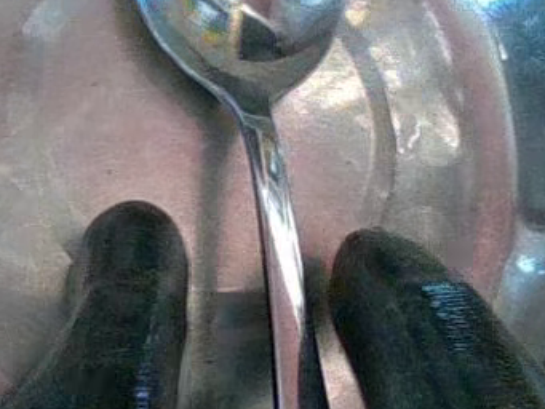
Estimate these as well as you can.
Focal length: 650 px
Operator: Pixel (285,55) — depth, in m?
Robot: 0.115 m
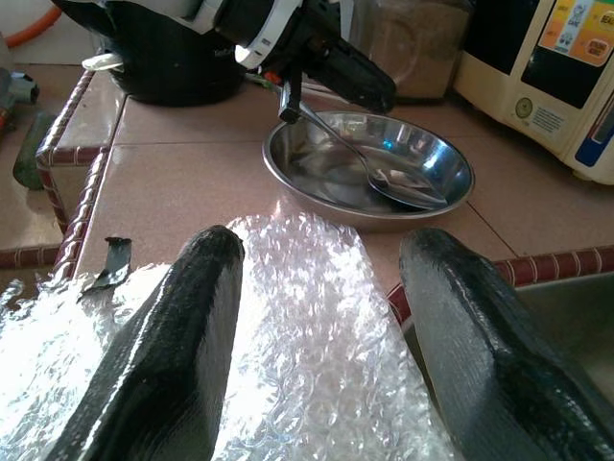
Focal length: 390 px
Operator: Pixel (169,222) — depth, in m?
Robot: 0.279 m
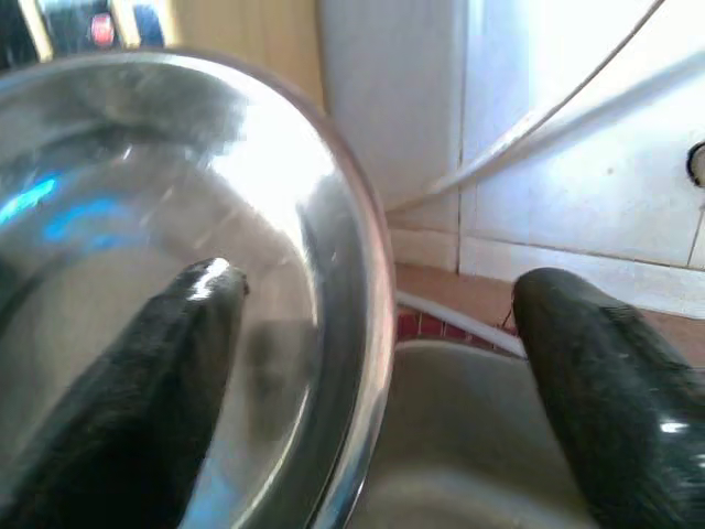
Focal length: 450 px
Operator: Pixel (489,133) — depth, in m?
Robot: 0.342 m
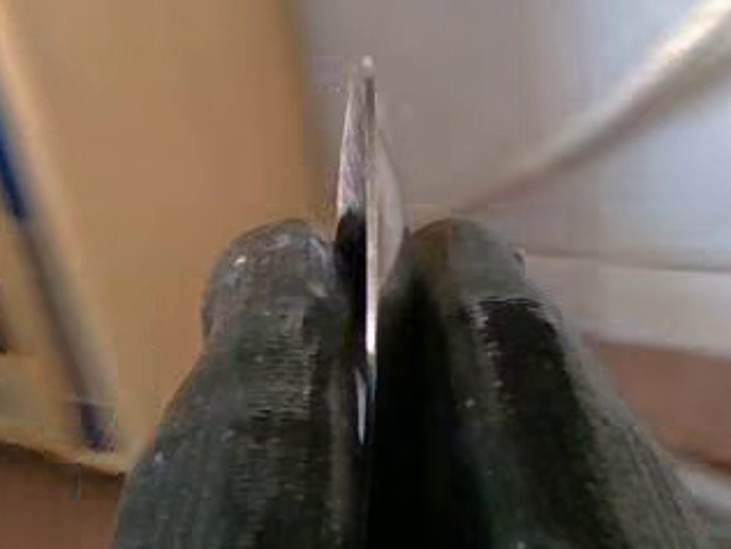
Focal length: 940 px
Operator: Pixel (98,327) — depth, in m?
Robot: 0.299 m
